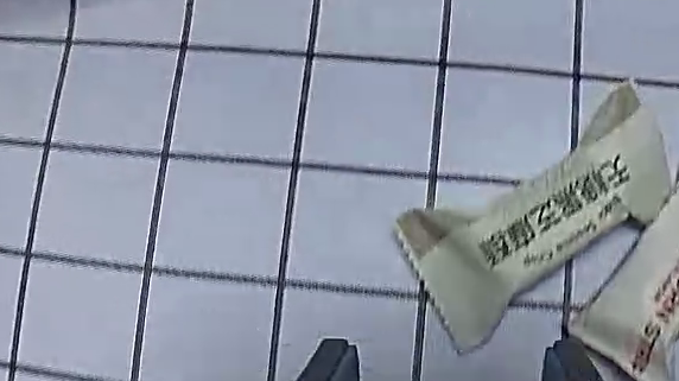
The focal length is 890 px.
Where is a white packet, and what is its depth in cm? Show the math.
Position in the image: (471, 262)
Edge pixels: (425, 288), (662, 147)
Apparent span = sqrt((662 - 425)^2 + (288 - 147)^2) = 276 px
Actual span ≈ 7.9 cm
Depth = focal length * actual span / apparent span = 890 * 7.9 / 276 = 25.5 cm
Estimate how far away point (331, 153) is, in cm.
26.5
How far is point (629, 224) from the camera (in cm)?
26.0
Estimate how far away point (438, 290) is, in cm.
24.4
